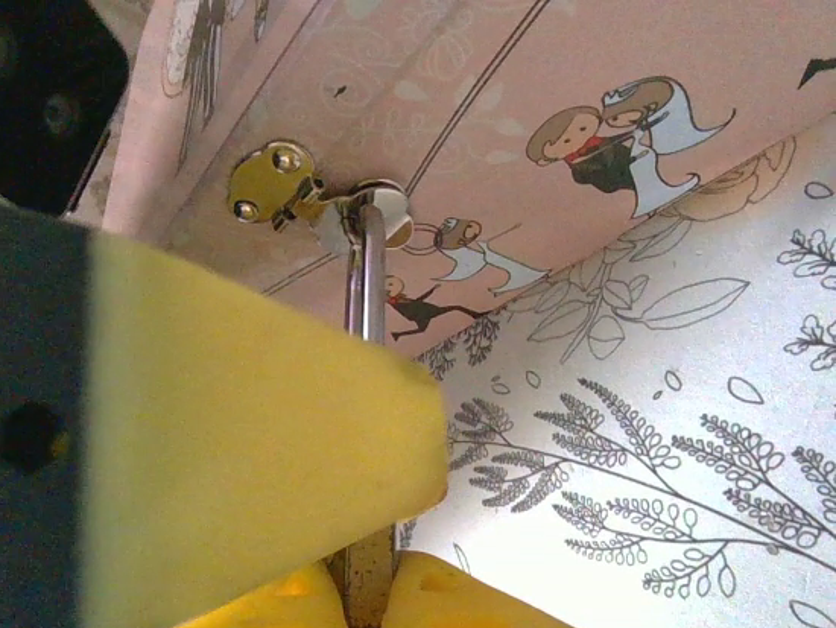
How far am I from the small brass fitting seen at <271, 180>, measured at the fingertips? Give it in mm.

75 millimeters

whats the distance to the key seen at <364, 593> from the gripper fingers
Give it in mm.

16 millimeters

